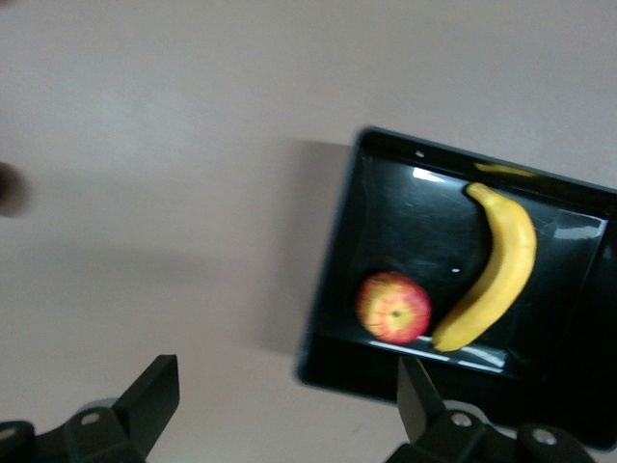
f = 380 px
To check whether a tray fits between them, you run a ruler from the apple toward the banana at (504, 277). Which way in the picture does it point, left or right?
Right
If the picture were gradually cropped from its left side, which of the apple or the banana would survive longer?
The banana
